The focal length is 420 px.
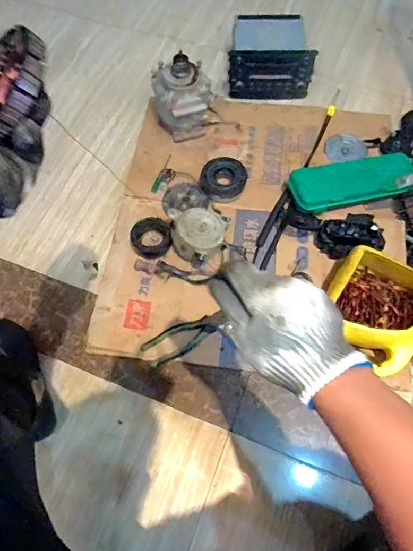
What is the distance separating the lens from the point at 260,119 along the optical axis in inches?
42.42

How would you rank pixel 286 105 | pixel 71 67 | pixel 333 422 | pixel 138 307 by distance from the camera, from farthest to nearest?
pixel 71 67 → pixel 286 105 → pixel 138 307 → pixel 333 422

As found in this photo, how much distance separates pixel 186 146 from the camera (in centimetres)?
103.5

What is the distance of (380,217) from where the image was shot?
0.902 meters

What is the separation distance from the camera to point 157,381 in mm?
797

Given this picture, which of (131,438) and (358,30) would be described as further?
(358,30)

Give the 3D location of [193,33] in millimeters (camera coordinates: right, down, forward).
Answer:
(-40, -739, 1274)

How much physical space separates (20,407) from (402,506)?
1.283ft

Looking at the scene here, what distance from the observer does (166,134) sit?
3.476 feet

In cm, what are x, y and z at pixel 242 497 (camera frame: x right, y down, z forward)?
(6.3, 38.3, 72.0)

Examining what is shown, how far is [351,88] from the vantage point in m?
1.137

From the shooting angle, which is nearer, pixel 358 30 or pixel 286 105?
pixel 286 105

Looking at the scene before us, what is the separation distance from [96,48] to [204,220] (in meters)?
0.787

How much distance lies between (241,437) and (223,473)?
6.8 cm

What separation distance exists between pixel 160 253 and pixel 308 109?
21.92 inches

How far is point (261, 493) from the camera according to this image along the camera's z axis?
0.724 meters

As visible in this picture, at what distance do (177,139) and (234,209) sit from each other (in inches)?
9.92

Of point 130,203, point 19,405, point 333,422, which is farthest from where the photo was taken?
point 130,203

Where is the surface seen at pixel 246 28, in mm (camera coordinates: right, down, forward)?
(104, -638, 1078)

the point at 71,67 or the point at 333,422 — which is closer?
the point at 333,422

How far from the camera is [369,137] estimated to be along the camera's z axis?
1.031 m

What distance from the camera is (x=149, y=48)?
4.092ft

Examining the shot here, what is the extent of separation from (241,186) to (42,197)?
47.4 cm
